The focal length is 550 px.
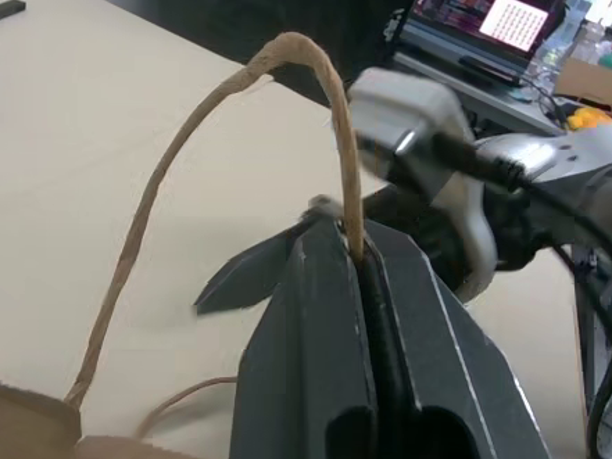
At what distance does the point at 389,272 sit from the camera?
0.076 meters

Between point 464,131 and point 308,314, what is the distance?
186 millimetres

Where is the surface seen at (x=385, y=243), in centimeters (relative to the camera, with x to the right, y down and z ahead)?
(1.2, 0.2, 8.3)

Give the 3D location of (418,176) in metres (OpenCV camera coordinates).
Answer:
(0.045, -0.021, 0.224)

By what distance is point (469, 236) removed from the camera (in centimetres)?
25.6

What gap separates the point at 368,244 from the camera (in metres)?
0.083

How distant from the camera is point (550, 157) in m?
0.282

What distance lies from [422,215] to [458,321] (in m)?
0.184

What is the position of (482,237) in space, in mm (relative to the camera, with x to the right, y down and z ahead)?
(81, 4, 259)

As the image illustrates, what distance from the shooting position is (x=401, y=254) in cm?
8.0

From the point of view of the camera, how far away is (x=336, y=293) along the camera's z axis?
71 mm

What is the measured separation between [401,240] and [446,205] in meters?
0.172

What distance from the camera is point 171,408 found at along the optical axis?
300 mm

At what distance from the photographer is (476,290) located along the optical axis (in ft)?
0.885

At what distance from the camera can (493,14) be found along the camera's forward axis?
1407 mm
